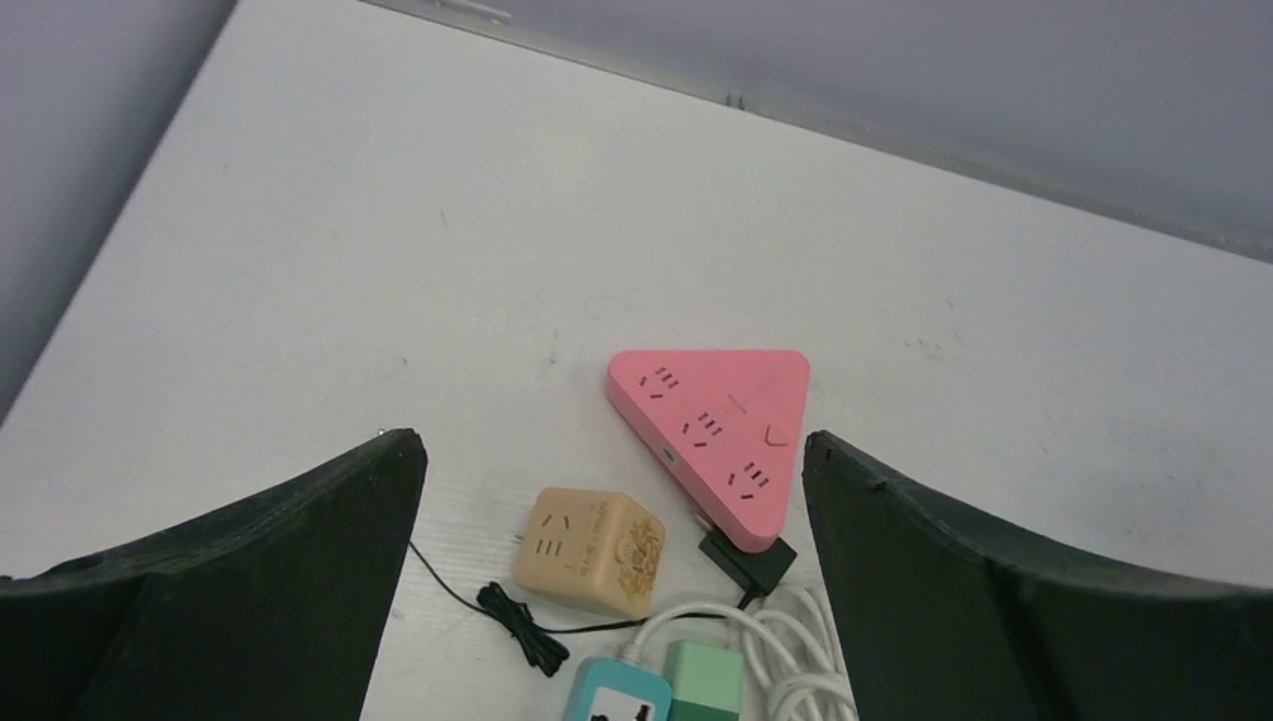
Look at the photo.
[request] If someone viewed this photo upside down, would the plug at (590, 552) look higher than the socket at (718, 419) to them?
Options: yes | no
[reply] yes
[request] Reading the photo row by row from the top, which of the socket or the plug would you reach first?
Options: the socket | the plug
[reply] the socket
